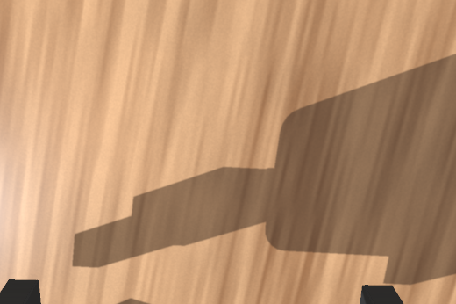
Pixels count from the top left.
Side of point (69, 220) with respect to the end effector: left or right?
Left.
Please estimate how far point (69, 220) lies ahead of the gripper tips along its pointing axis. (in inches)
0.7 inches.
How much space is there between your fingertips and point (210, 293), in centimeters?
1.6 centimeters.
